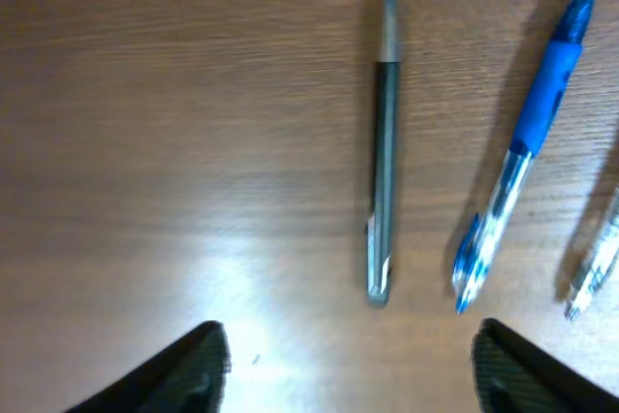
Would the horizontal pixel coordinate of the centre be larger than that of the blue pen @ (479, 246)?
no
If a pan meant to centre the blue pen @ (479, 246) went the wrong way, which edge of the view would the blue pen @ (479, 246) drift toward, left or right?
right
